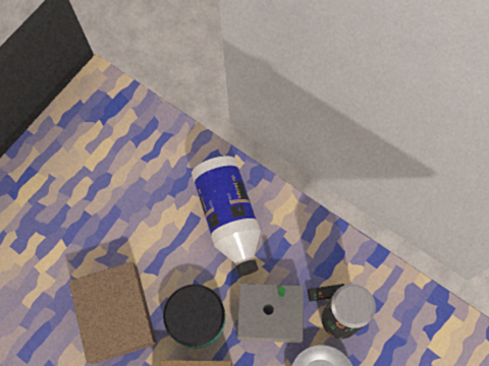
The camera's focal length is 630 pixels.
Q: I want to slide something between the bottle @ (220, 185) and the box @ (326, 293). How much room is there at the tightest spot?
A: 0.076 meters
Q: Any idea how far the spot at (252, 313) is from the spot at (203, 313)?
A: 0.067 meters
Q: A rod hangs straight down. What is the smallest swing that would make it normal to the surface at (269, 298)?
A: 1 deg
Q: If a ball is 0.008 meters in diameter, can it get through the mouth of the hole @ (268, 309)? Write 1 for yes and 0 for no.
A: 1
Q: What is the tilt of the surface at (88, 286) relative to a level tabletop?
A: 0 deg
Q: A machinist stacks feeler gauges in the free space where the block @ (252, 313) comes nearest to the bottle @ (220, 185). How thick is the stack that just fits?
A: 0.012 meters
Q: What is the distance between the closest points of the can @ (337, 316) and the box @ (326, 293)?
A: 0.005 meters
